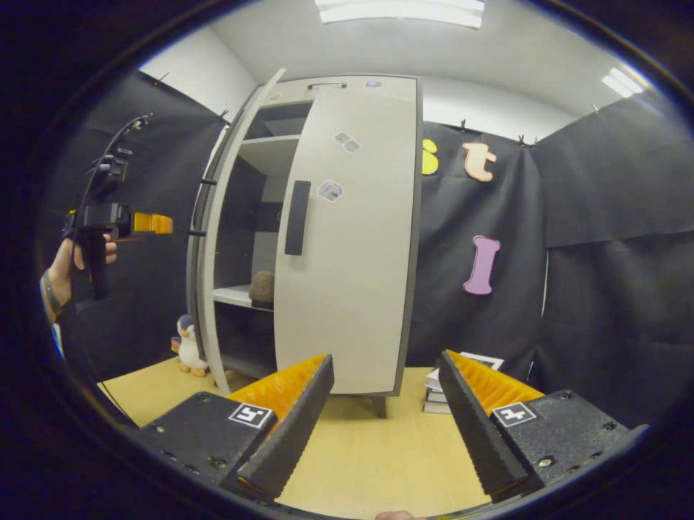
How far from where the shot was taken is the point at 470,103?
104.3cm

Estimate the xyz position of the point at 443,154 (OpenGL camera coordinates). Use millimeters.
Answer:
(484, 643, -1027)

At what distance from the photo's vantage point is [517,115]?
963mm

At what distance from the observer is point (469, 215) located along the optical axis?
38.39 inches

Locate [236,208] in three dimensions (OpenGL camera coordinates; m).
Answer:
(-0.346, 0.178, -0.640)

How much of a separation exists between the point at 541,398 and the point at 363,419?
562 millimetres

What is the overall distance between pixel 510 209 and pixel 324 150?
1.00m

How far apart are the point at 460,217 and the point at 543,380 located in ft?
3.46

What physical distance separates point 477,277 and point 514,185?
61.4cm

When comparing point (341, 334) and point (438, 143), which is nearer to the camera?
point (341, 334)

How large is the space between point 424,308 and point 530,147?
4.114 feet

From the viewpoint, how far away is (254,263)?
2.562 ft

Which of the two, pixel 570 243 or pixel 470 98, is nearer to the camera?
pixel 570 243

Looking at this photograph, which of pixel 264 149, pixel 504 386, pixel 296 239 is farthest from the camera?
pixel 264 149

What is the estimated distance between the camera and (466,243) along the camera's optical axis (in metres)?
0.96

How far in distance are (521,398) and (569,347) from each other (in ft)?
3.55

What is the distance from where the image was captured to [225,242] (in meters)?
0.61

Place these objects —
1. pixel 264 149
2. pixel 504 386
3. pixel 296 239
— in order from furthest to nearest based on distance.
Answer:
pixel 264 149 → pixel 296 239 → pixel 504 386

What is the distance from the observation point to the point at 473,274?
944 millimetres

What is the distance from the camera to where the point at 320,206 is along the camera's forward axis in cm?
40.3

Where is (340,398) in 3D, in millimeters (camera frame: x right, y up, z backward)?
(-34, -448, -557)

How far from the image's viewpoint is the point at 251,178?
695 mm
